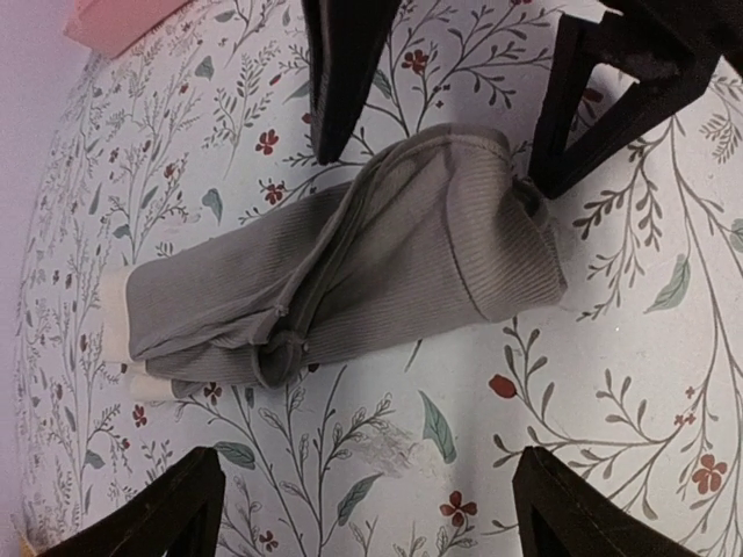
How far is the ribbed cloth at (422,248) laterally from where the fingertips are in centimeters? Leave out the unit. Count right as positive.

+1.8

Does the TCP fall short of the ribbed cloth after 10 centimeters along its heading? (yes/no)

no

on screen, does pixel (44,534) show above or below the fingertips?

below

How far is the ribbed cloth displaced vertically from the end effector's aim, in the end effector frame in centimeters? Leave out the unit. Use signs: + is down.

-3.6

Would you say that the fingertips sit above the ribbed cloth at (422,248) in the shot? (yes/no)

no

